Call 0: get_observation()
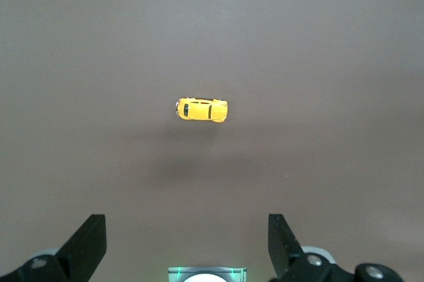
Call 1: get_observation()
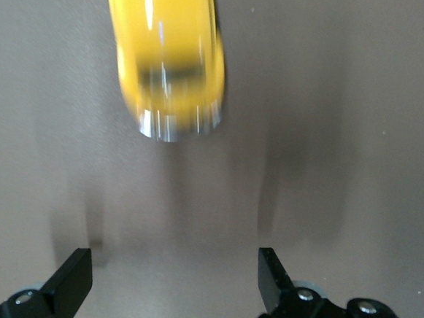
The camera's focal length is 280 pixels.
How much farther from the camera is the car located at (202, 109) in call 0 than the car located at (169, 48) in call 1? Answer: 453 mm
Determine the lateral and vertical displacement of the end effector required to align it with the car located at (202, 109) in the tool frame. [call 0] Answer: Right 3 mm / up 35 mm
